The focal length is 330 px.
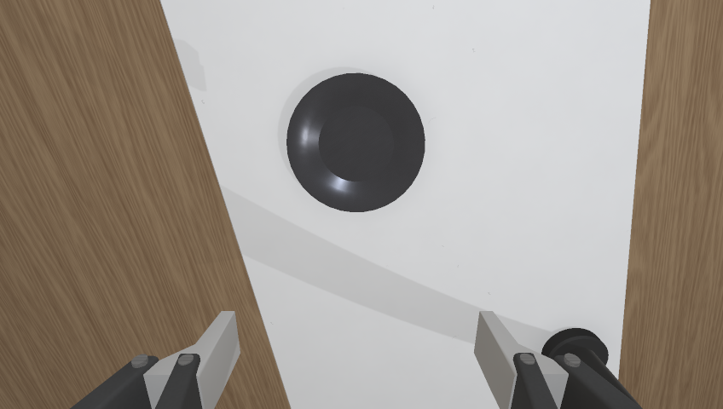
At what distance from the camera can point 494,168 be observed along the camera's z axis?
426 millimetres

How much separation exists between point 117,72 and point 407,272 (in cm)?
125.0

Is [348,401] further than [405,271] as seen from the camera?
Yes

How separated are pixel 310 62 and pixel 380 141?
123 millimetres

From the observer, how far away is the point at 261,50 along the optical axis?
1.271ft

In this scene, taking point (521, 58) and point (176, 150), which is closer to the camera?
point (521, 58)

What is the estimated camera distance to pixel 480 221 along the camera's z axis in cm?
44.9

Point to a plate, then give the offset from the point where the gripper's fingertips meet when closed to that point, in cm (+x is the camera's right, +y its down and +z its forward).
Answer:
(355, 142), offset (-0.5, -13.2, 27.2)

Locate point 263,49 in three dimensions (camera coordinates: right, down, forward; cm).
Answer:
(-11.4, -18.0, 38.7)

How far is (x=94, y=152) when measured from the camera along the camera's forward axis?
4.039ft

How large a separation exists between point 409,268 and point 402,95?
23.7cm

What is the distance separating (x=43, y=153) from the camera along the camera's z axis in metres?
1.24

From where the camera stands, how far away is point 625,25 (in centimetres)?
37.2

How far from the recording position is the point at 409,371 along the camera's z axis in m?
0.53

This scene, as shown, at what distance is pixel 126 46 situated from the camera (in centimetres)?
111.5

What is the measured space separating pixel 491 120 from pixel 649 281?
1455 mm

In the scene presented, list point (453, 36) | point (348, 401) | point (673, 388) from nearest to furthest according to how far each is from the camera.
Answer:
point (453, 36), point (348, 401), point (673, 388)

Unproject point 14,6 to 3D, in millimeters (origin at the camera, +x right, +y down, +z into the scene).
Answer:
(-1131, -646, 1083)
